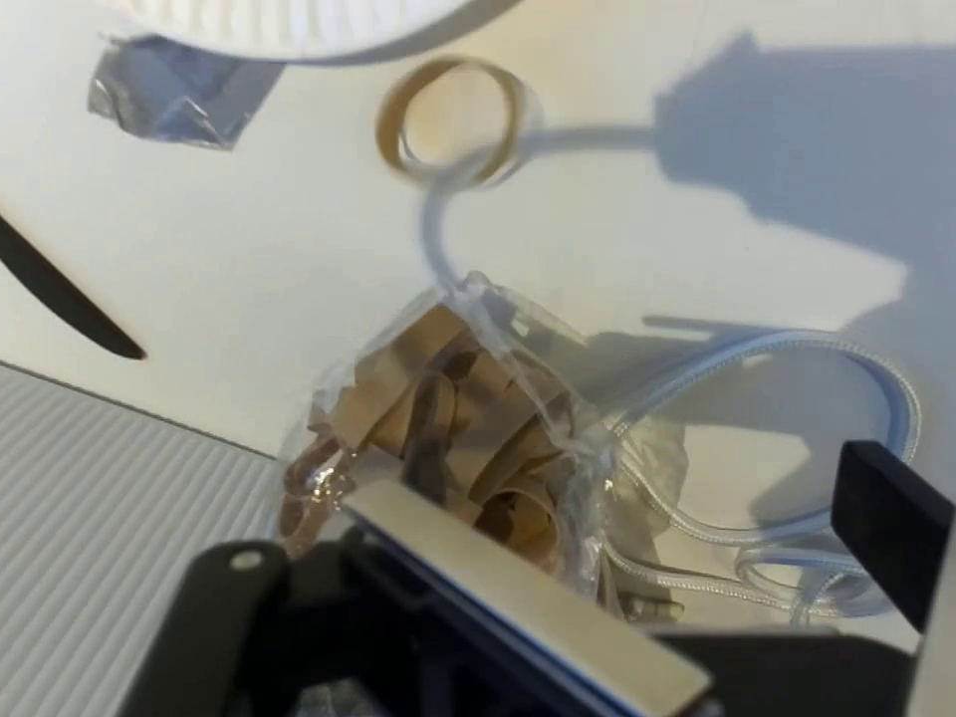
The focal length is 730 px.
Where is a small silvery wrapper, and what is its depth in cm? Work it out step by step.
Position in the image: (183, 96)
Edge pixels: (92, 75), (256, 110)
Size in the image = √((256 - 92)² + (110 - 75)²) = 168 px
Physical size ≈ 5.7 cm
Distance = focal length × physical size / size in the image = 730 × 5.7 / 168 = 24.8 cm
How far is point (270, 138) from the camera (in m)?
0.249
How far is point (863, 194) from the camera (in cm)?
22.5
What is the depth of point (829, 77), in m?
0.207
